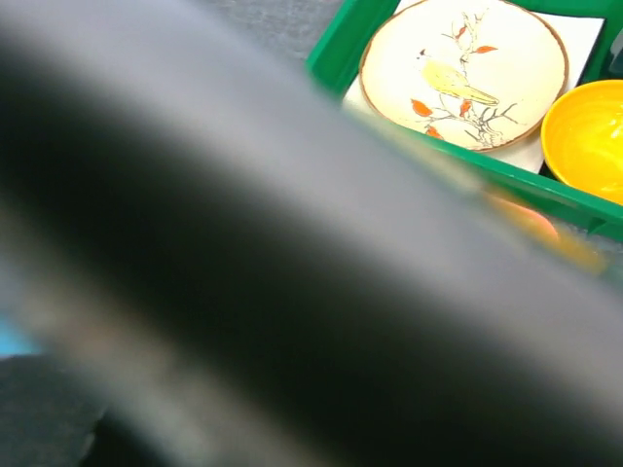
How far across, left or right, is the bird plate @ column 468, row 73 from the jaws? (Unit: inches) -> right by 6.8
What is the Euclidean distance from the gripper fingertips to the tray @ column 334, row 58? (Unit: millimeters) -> 339
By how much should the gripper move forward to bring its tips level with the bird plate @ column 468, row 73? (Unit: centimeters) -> 30.7
